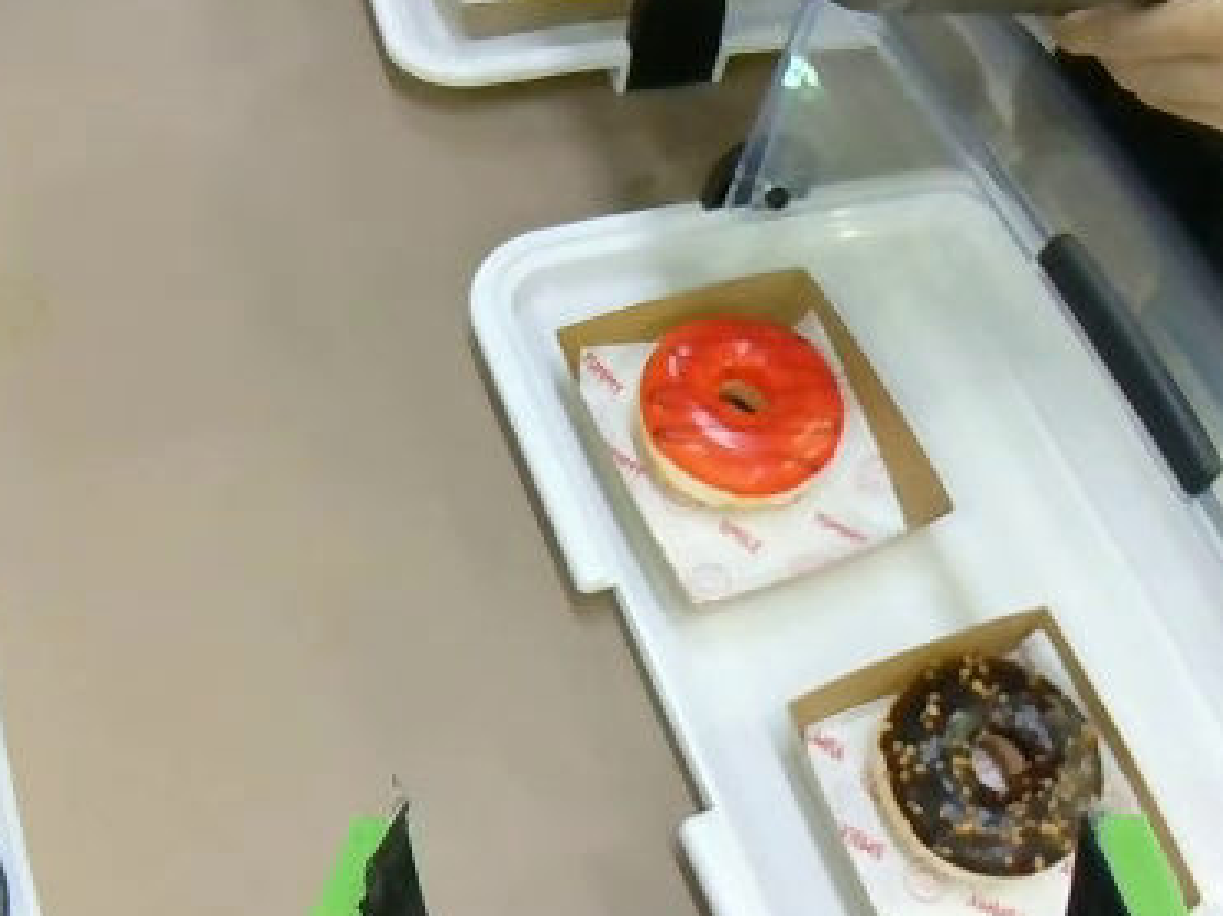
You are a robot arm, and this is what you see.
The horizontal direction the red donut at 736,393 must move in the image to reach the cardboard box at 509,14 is left.
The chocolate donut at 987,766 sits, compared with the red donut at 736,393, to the right in the photo.
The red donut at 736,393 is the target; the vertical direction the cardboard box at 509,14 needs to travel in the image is down.
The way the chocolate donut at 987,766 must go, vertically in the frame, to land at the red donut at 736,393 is up.
